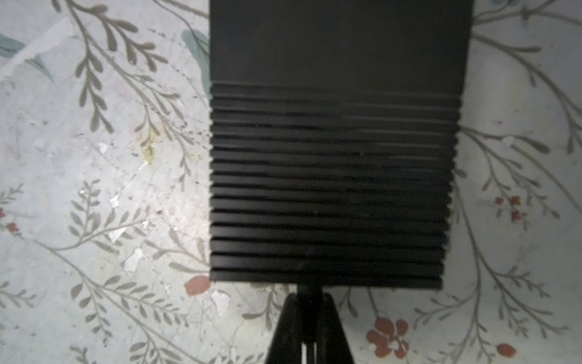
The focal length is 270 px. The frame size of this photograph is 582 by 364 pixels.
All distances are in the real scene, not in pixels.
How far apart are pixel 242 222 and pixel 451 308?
92 millimetres

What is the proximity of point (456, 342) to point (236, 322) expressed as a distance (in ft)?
0.298

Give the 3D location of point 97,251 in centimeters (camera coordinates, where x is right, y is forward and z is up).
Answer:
(-7.4, 11.1, -2.4)

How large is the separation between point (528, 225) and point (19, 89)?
0.629 ft

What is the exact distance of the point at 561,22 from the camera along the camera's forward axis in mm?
80

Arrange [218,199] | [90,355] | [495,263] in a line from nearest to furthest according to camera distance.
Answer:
[218,199] → [495,263] → [90,355]

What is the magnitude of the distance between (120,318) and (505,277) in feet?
0.506

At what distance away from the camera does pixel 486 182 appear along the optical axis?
0.095 m

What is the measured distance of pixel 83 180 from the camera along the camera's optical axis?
104 millimetres

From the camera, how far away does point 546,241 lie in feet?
0.324

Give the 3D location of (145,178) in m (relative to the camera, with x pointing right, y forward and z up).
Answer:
(-0.053, 0.103, 0.002)

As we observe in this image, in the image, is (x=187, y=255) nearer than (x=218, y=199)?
No

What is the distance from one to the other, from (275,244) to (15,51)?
109mm

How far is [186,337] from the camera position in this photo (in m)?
0.118

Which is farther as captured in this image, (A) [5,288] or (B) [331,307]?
(A) [5,288]

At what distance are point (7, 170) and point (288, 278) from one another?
110 millimetres

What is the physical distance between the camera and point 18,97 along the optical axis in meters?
0.099

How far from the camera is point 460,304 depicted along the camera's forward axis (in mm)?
107

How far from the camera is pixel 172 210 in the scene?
0.105 m

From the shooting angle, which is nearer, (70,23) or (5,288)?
(70,23)

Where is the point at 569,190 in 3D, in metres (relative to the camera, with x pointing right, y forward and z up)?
(0.105, 0.094, -0.003)

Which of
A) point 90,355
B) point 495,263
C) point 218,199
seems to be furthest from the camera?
point 90,355

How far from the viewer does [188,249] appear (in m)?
0.109
